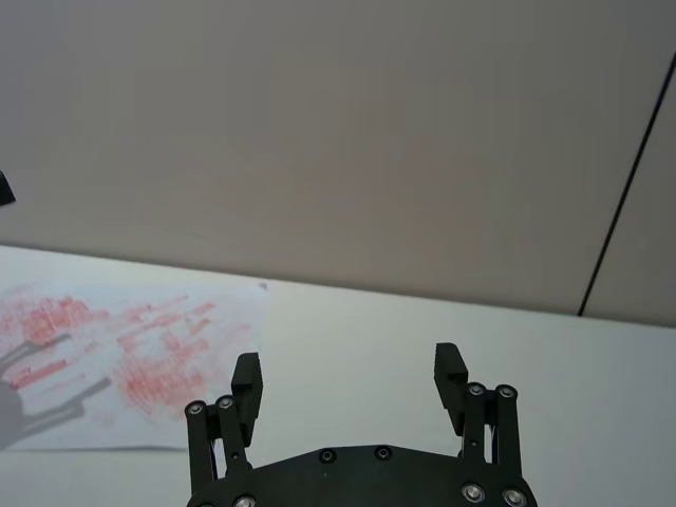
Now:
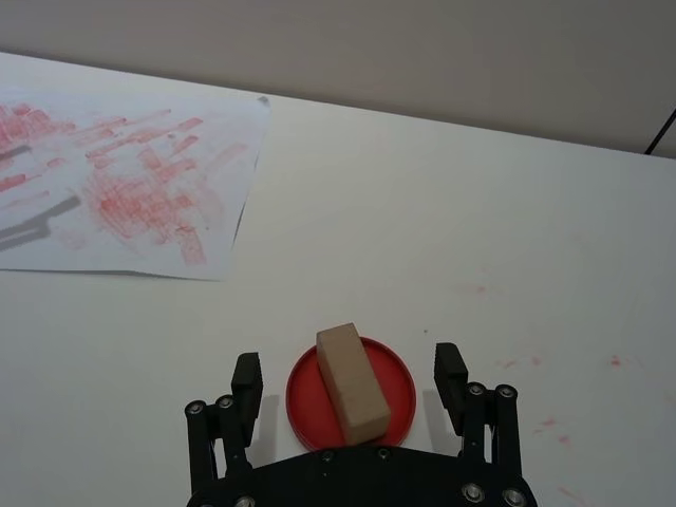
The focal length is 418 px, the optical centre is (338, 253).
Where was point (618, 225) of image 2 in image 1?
[559, 381]
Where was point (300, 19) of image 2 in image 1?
[292, 226]
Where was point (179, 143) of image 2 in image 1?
[194, 325]
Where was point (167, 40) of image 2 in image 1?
[187, 241]
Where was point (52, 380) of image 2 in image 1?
out of view
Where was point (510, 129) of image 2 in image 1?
[465, 299]
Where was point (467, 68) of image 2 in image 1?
[423, 257]
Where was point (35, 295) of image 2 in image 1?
[68, 473]
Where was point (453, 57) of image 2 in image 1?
[412, 250]
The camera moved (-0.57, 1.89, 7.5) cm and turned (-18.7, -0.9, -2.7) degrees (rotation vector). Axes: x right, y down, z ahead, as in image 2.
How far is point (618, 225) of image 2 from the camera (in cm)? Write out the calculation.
Match in image 1: (559, 381)
Lens distortion: small
With the camera's turn undone = (559, 381) rotated by (18.7, 0.9, 2.7) degrees = (554, 251)
Disparity in x = 554 - 618 = -64 px
Pixels from centre = 554 - 338 = 216 px
Depth = (focal length * move right - pixels from centre * move ahead) / disparity = (418 * (-0.57) - 216 * 7.5) / (-64) = (-238.26 - 1620) / (-64) = -1858.26 / (-64) = 29.0 cm
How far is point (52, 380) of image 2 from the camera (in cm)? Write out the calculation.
Match in image 1: out of view, so can't triangulate
Depth: about 21.2 cm
